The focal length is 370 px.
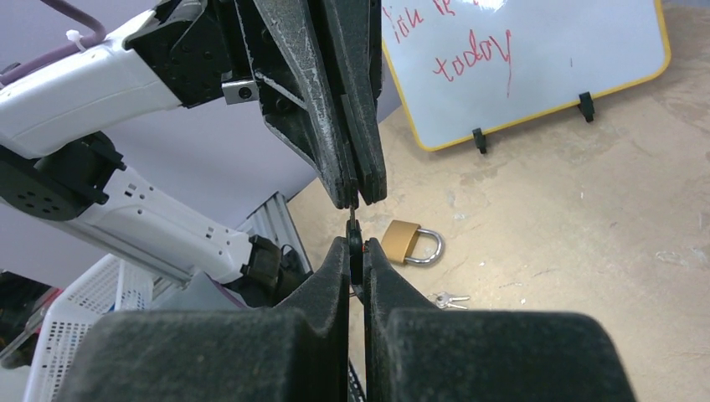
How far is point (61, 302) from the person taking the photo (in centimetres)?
84.7

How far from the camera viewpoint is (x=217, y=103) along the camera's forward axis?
67.1 cm

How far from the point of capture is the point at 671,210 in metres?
0.39

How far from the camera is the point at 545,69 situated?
0.51 meters

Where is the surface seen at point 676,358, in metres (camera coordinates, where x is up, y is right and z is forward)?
(-0.138, 0.286, 0.327)

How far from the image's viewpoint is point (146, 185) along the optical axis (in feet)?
1.37

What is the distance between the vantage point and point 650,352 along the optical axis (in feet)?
1.11

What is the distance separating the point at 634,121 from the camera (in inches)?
18.54

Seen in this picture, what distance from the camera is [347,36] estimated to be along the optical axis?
120 mm

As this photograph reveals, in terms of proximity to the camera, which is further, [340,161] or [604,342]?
[340,161]

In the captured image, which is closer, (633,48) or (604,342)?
(604,342)

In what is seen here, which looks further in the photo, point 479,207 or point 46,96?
point 479,207

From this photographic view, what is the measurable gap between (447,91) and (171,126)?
49.8 cm

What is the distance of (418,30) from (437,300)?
0.40 meters

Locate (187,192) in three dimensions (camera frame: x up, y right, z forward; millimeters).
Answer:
(31, -364, 759)

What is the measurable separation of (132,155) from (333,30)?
69.5 cm

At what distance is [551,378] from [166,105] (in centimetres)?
31.0

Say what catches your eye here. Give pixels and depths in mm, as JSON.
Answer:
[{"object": "key", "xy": [356, 244], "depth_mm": 130}]
